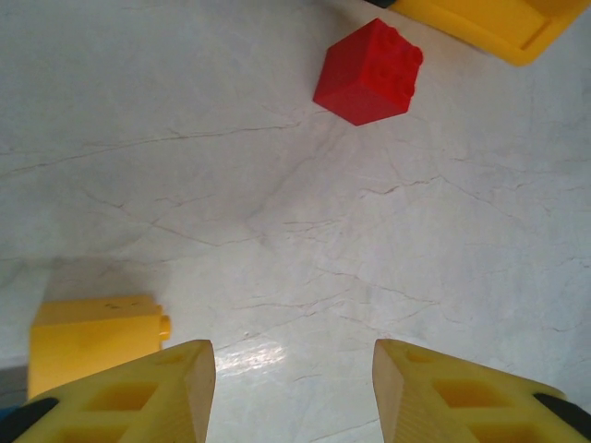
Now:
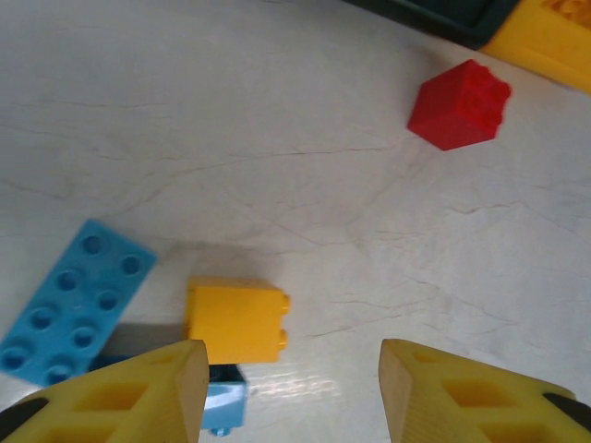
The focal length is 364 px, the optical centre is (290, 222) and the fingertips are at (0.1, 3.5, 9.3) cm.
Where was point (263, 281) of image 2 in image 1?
[143, 298]
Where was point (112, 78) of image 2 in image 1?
out of view
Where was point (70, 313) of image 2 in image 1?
out of view
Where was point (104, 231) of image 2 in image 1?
out of view
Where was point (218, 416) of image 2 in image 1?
out of view
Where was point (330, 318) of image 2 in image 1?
[234, 327]
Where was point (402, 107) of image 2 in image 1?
[307, 76]
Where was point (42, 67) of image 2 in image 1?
out of view
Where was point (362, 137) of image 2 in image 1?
[260, 113]
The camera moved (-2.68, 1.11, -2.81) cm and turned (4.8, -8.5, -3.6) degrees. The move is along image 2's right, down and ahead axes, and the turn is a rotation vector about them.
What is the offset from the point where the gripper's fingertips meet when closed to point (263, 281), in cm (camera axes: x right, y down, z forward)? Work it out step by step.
Match in image 1: (143, 298)
Lens distortion: small
Corrected for the turn = (143, 298) rotated by (-4.8, 8.5, 3.6) degrees = (195, 318)
Disparity in x = 195 - 263 = -68 px
Pixels from centre = 195 - 290 = -95 px
Depth = (focal length · move right - pixels from centre · move ahead) / disparity = (364 · (-2.68) - (-95) · (-2.81)) / (-68) = (-975.52 - 266.95) / (-68) = -1242.47 / (-68) = 18.3 cm
Right of the camera = (x - centre x) · depth / focal length = (263 - 290) · 18.3 / 364 = -1.4 cm
Down from the camera = (y - centre y) · depth / focal length = (281 - 222) · 18.3 / 364 = 3.0 cm
From the fingertips = (right, down, depth) - fingertips = (-1.4, 3.0, 18.3) - (0.1, 3.5, 9.3) = (-1.5, -0.5, 9.0) cm
Would the fingertips close on that exact spot? no
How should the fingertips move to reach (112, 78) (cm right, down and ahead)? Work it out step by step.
Match in image 1: out of view, so can't triangulate
Depth by eye ≈ 16.2 cm
Right of the camera = (x - centre x) · depth / focal length = (112 - 290) · 16.2 / 364 = -7.9 cm
Down from the camera = (y - centre y) · depth / focal length = (78 - 222) · 16.2 / 364 = -6.4 cm
From the fingertips = (right, down, depth) - fingertips = (-7.9, -6.4, 16.2) - (0.1, 3.5, 9.3) = (-8.0, -9.9, 6.9) cm
Would the fingertips close on that exact spot? no
